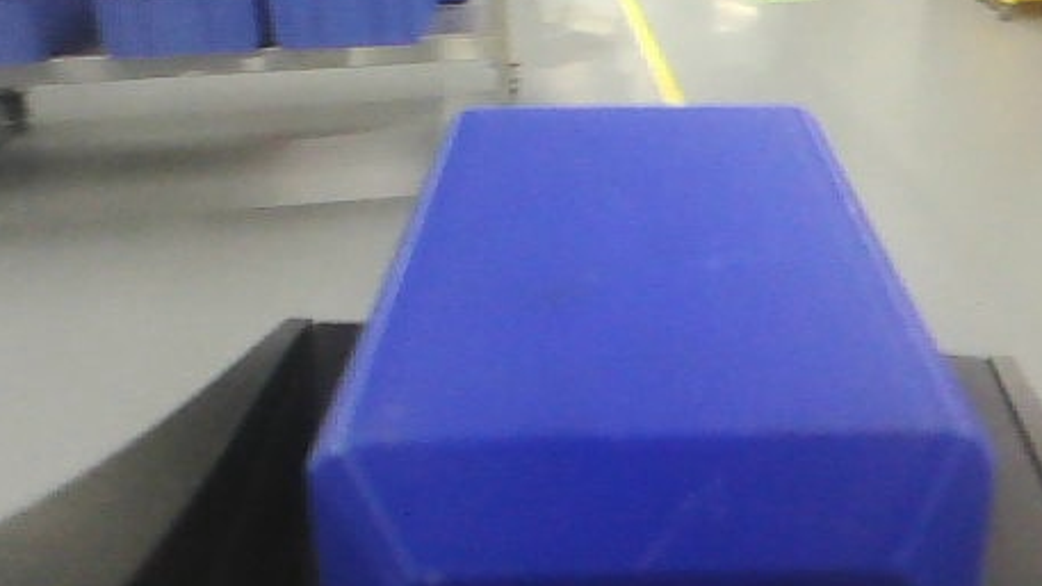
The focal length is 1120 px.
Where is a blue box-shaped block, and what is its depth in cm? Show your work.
Location: (650, 452)
Edge pixels: (320, 437), (986, 440)
Apparent span = sqrt((986 - 320)^2 + (440 - 437)^2) = 666 px
Actual span ≈ 4.5 cm
Depth = focal length * actual span / apparent span = 1120 * 4.5 / 666 = 7.6 cm
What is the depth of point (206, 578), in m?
0.084
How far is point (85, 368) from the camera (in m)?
2.049
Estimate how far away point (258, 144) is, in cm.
302.2
